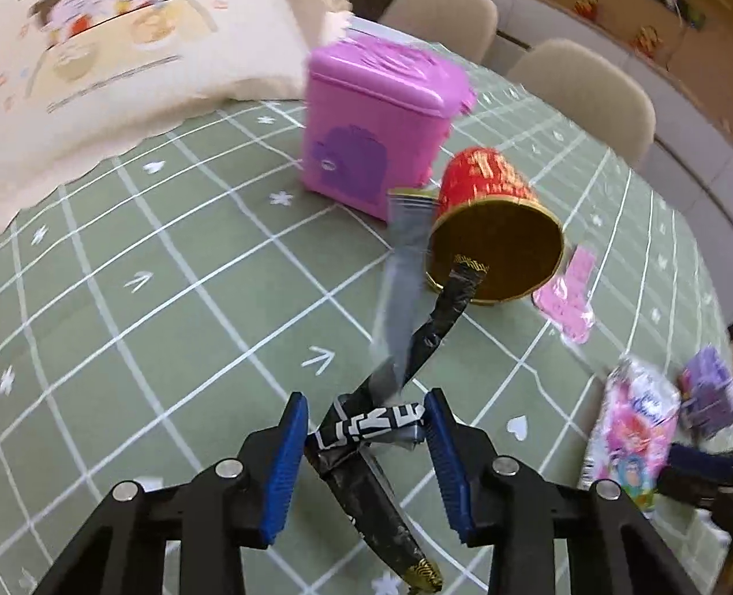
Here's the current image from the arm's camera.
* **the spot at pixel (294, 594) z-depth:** 4in
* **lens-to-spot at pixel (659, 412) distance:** 6in
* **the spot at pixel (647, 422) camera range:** 6in
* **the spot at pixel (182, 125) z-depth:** 10in
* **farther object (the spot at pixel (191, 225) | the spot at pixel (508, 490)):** The spot at pixel (191, 225)
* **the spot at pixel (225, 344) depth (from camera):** 6in
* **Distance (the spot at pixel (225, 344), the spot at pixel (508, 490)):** 5in
